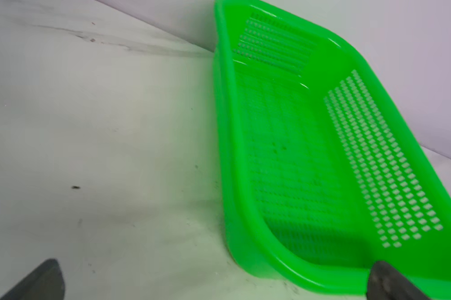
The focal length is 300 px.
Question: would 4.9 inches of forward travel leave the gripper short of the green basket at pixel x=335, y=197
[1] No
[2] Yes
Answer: [2]

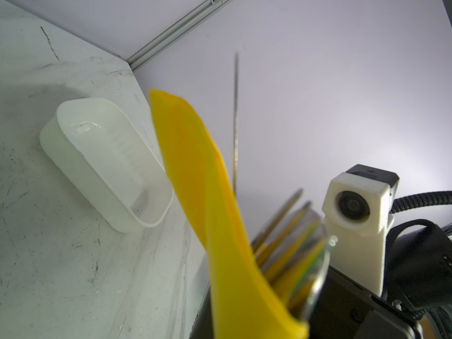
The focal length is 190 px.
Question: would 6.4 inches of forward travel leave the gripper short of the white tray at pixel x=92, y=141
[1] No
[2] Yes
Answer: [2]

